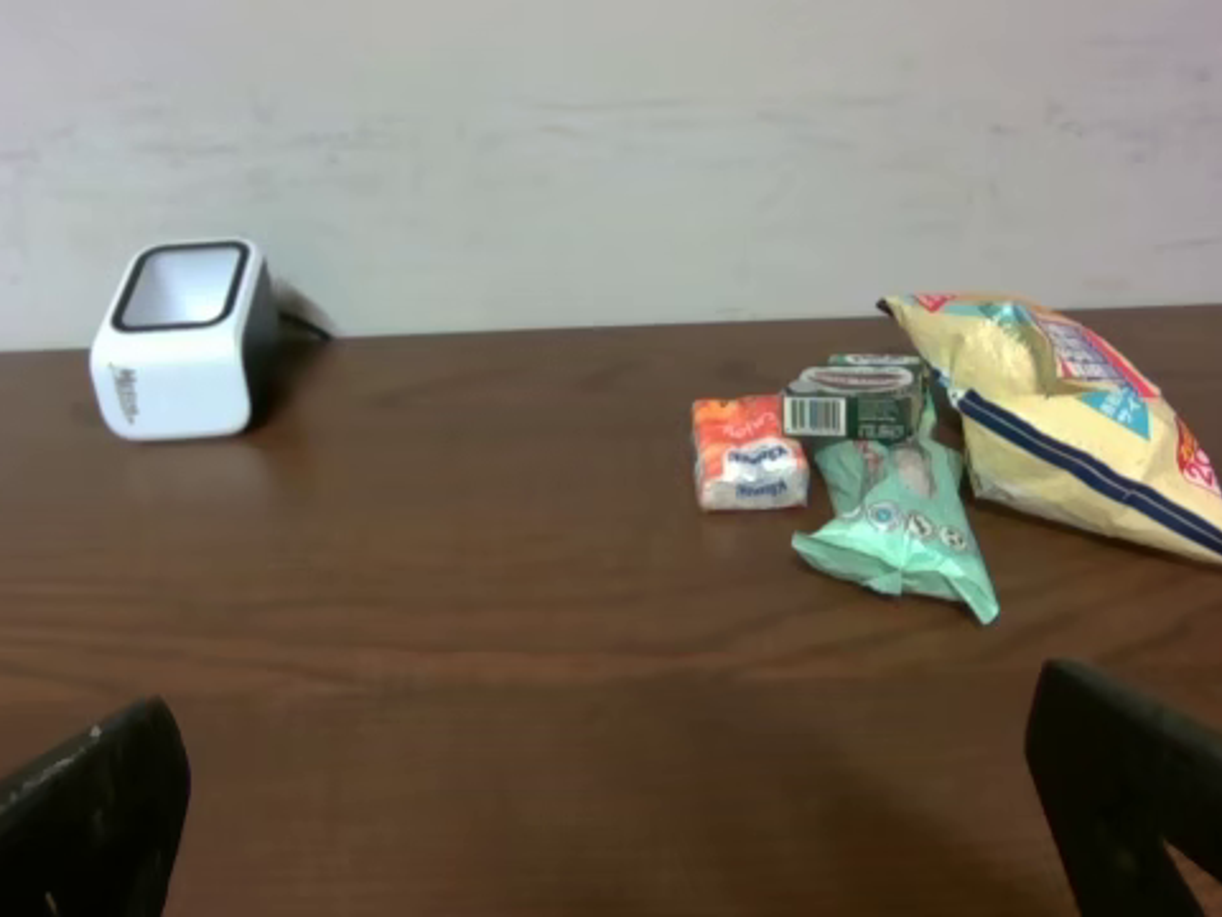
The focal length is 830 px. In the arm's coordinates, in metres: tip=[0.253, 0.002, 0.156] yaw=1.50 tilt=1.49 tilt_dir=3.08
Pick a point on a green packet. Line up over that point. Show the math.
Green packet: pixel (894, 546)
Spot straight below the gripper: below the picture
Error right in the picture: about 0.120 m
Error up in the picture: about 0.212 m
Picture right, in the arm's axes = (cos(yaw), sin(yaw)) = (cos(1.50), sin(1.50)) = (0.071, 0.997)
Picture up, in the arm's axes = (-sin(yaw), cos(yaw)) = (-0.997, 0.071)
Move = error right * picture right + error up * picture up = 0.120 * (0.071, 0.997) + 0.212 * (-0.997, 0.071) = (-0.203, 0.135) m
New position = tip + move = (0.253, 0.002) + (-0.203, 0.135) = (0.050, 0.137) m
Length of the move = sqrt((-0.203)^2 + 0.135^2) = 0.244 m
Lined up before moving (within 0.02 m)? 0.244 >= 0.02, so no
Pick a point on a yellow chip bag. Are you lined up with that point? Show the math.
Yellow chip bag: pixel (1088, 457)
Spot straight below the gripper: below the picture
Error right in the picture: about 0.208 m
Error up in the picture: about 0.239 m
Picture right, in the arm's axes = (cos(yaw), sin(yaw)) = (cos(1.50), sin(1.50)) = (0.071, 0.997)
Picture up, in the arm's axes = (-sin(yaw), cos(yaw)) = (-0.997, 0.071)
Move = error right * picture right + error up * picture up = 0.208 * (0.071, 0.997) + 0.239 * (-0.997, 0.071) = (-0.224, 0.224) m
New position = tip + move = (0.253, 0.002) + (-0.224, 0.224) = (0.029, 0.226) m
Length of the move = sqrt((-0.224)^2 + 0.224^2) = 0.317 m
Lined up (within 0.02 m)? 0.317 >= 0.02, so no
